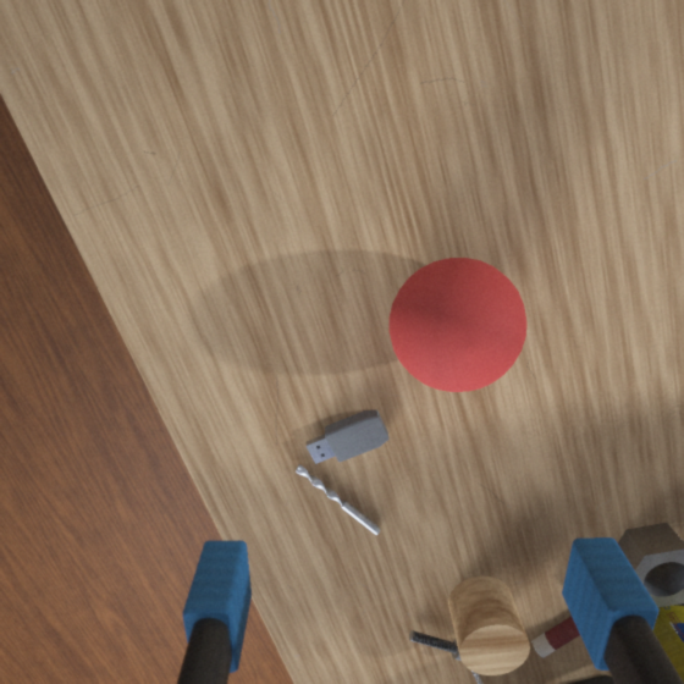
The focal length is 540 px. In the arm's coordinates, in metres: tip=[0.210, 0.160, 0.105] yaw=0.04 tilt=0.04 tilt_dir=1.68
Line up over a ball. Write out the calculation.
Ball: at (457, 324)
Where the gripper would land: (371, 324)
Gap right in the image ≈ 0.029 m
Gap up in the image ≈ 0.019 m
Image right, in the arm's axes = (cos(yaw), sin(yaw)) = (cos(0.04), sin(0.04)) = (0.999, 0.040)
Image up, in the arm's axes = (-sin(yaw), cos(yaw)) = (-0.040, 0.999)
Move = gap right * image right + gap up * image up = 0.029 * (0.999, 0.040) + 0.019 * (-0.040, 0.999) = (0.028, 0.020) m
Goal = tip + move = (0.210, 0.160) + (0.028, 0.020) = (0.238, 0.180) m
Length of the move = sqrt(0.028^2 + 0.020^2) = 0.034 m
Lined up before moving (within 0.02 m)? 0.034 >= 0.02, so no
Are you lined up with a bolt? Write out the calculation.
Bolt: at (436, 643)
Where the gripper would land: (371, 324)
Gap right in the image ≈ 0.040 m
Gap up in the image ≈ -0.201 m
Image right, in the arm's axes = (cos(yaw), sin(yaw)) = (cos(0.04), sin(0.04)) = (0.999, 0.040)
Image up, in the arm's axes = (-sin(yaw), cos(yaw)) = (-0.040, 0.999)
Move = gap right * image right + gap up * image up = 0.040 * (0.999, 0.040) + (-0.201) * (-0.040, 0.999) = (0.048, -0.199) m
Goal = tip + move = (0.210, 0.160) + (0.048, -0.199) = (0.258, -0.039) m
Length of the move = sqrt(0.048^2 + (-0.199)^2) = 0.205 m
Lined up (within 0.02 m)? 0.205 >= 0.02, so no
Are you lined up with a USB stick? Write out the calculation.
USB stick: at (349, 437)
Where the gripper would land: (371, 324)
Gap right in the image ≈ -0.011 m
Gap up in the image ≈ -0.057 m
Image right, in the arm's axes = (cos(yaw), sin(yaw)) = (cos(0.04), sin(0.04)) = (0.999, 0.040)
Image up, in the arm's axes = (-sin(yaw), cos(yaw)) = (-0.040, 0.999)
Move = gap right * image right + gap up * image up = -0.011 * (0.999, 0.040) + (-0.057) * (-0.040, 0.999) = (-0.009, -0.057) m
Goal = tip + move = (0.210, 0.160) + (-0.009, -0.057) = (0.201, 0.103) m
Length of the move = sqrt((-0.009)^2 + (-0.057)^2) = 0.058 m
Lined up (within 0.02 m)? 0.058 >= 0.02, so no
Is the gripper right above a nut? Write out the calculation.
Nut: at (652, 552)
Where the gripper would land: (371, 324)
Gap right in the image ≈ 0.148 m
Gap up in the image ≈ -0.123 m
Image right, in the arm's axes = (cos(yaw), sin(yaw)) = (cos(0.04), sin(0.04)) = (0.999, 0.040)
Image up, in the arm's axes = (-sin(yaw), cos(yaw)) = (-0.040, 0.999)
Move = gap right * image right + gap up * image up = 0.148 * (0.999, 0.040) + (-0.123) * (-0.040, 0.999) = (0.153, -0.117) m
Goal = tip + move = (0.210, 0.160) + (0.153, -0.117) = (0.363, 0.043) m
Length of the move = sqrt(0.153^2 + (-0.117)^2) = 0.193 m
Lined up (within 0.02 m)? 0.193 >= 0.02, so no
